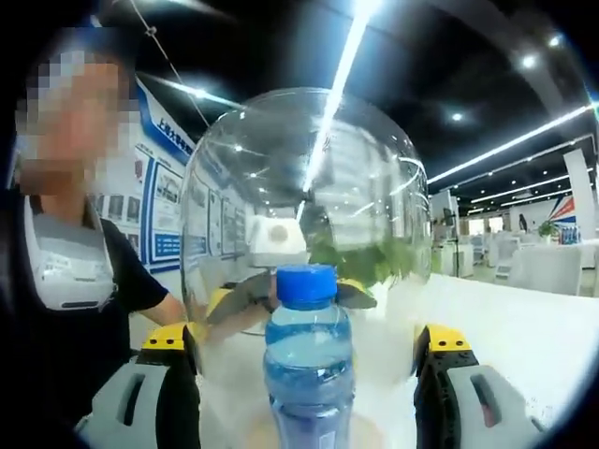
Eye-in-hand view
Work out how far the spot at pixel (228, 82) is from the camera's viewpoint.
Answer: Maybe 1.85 meters.
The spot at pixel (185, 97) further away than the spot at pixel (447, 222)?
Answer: no
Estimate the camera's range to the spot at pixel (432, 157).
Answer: Maybe 3.20 meters.
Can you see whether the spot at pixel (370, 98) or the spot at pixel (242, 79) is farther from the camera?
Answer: The spot at pixel (370, 98) is deeper.
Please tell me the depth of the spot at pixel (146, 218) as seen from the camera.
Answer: It's about 1.52 meters away.
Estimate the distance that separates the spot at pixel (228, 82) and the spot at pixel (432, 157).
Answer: Around 3.79 meters.
